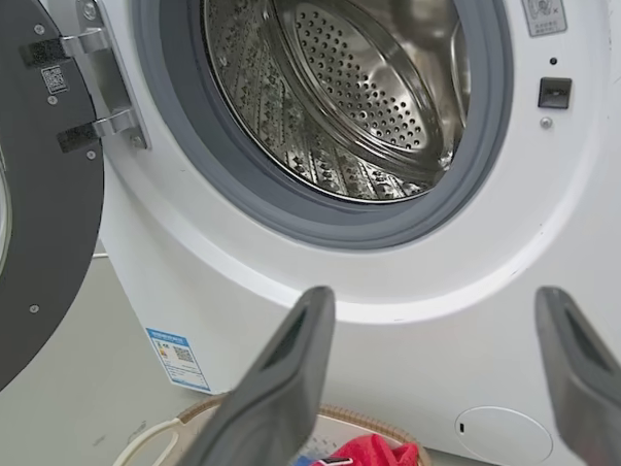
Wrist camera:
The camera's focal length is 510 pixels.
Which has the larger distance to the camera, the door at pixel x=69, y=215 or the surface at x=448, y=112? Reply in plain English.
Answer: Farther: the surface at x=448, y=112
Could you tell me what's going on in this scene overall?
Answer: A white front-loading washing machine stands with its round door swung open to the left. Below it is a basket with some bright red fabric inside, and a grey gripper reaches in from the bottom of the view.
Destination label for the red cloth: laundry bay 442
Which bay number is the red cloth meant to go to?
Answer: Laundry bay 442
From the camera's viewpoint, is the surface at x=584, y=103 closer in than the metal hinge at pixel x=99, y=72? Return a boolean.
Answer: true
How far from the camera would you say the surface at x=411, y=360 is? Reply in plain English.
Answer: Around 53.6 cm.
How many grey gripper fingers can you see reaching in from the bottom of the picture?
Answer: There are two grey gripper fingers.
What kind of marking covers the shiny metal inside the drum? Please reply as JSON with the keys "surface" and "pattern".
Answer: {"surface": "metal drum", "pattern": "many small round holes"}
